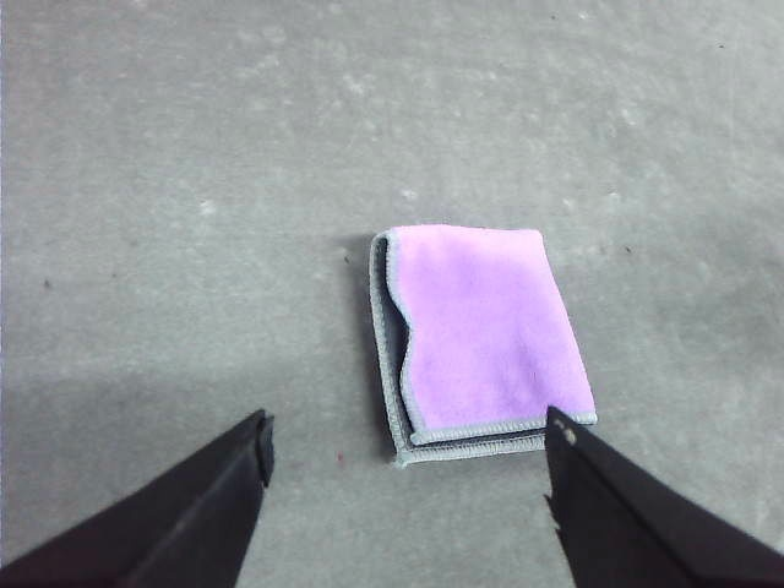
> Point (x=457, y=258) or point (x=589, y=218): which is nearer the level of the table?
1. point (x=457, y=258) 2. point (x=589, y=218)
2. point (x=589, y=218)
